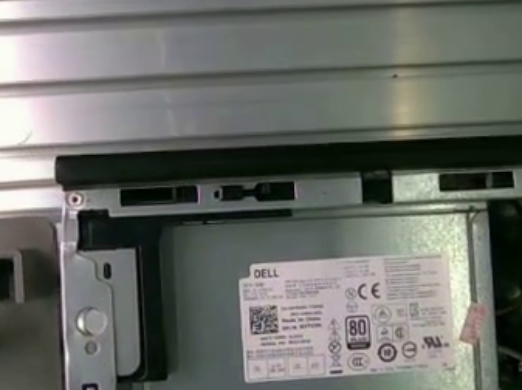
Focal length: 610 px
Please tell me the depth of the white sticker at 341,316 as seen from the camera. Around 0.221 m.
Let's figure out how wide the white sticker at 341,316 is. Maybe 0.042 m.
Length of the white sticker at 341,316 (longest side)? Roughly 0.076 m at its longest.
